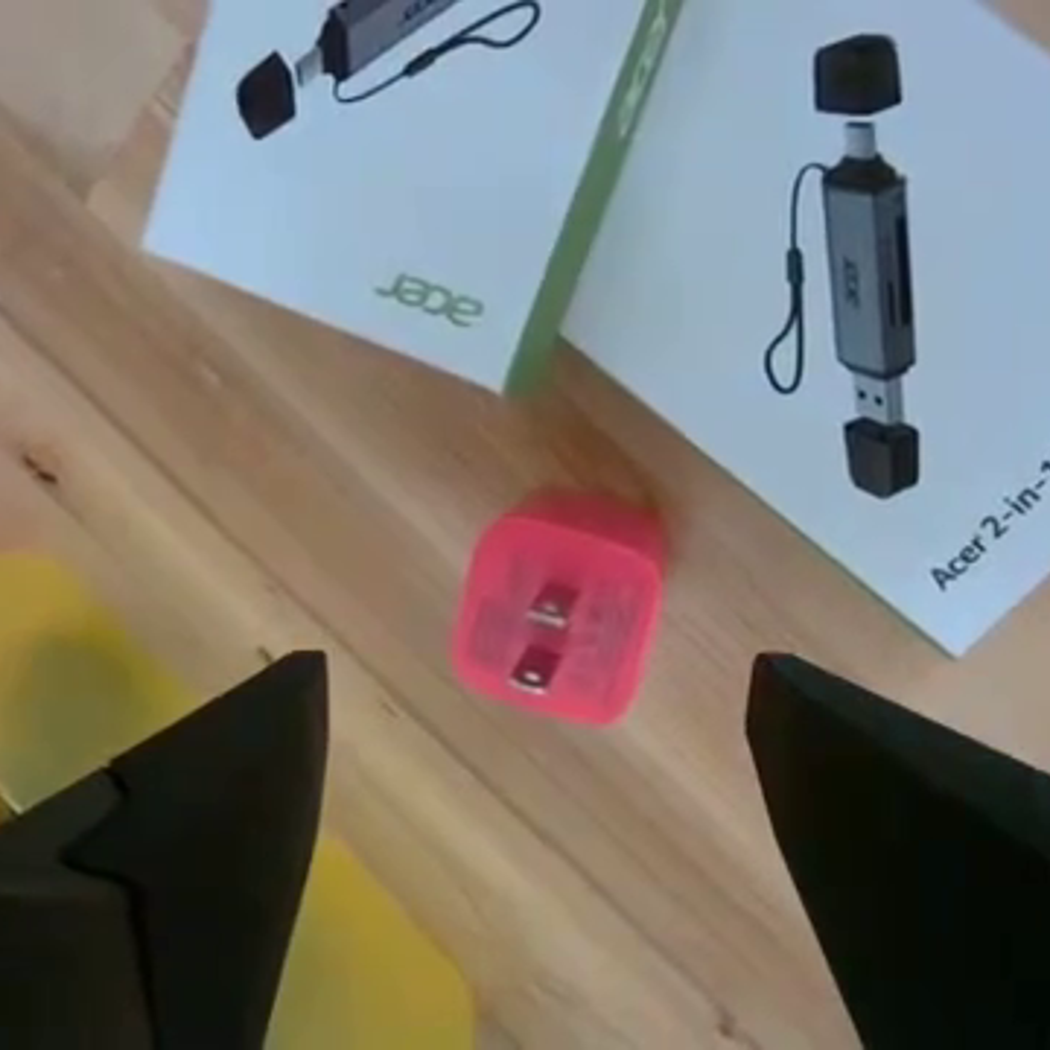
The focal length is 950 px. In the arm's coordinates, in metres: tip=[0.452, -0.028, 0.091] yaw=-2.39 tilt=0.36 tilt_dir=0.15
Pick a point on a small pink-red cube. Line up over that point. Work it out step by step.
Small pink-red cube: pixel (555, 608)
Where the gripper would land: (616, 600)
Error right in the image ≈ -0.011 m
Error up in the image ≈ -0.001 m
Image right, in the arm's axes = (cos(yaw), sin(yaw)) = (cos(-2.39), sin(-2.39)) = (-0.731, -0.683)
Image up, in the arm's axes = (-sin(yaw), cos(yaw)) = (0.683, -0.731)
Move = error right × image right + error up × image up = -0.011 × (-0.731, -0.683) + (-0.001) × (0.683, -0.731) = (0.007, 0.008) m
New position = tip + move = (0.452, -0.028) + (0.007, 0.008) = (0.459, -0.020) m
Length of the move = √(0.007² + 0.008²) = 0.011 m
Lined up already (within 0.02 m)? 0.011 < 0.02, so yes
